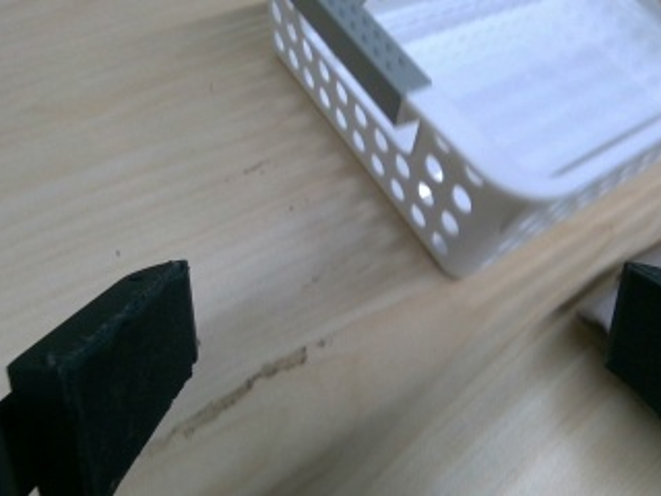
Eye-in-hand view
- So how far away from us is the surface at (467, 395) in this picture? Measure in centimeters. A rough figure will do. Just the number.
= 16
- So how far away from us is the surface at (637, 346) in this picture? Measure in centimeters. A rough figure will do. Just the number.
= 8
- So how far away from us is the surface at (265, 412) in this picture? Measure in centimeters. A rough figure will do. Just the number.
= 15
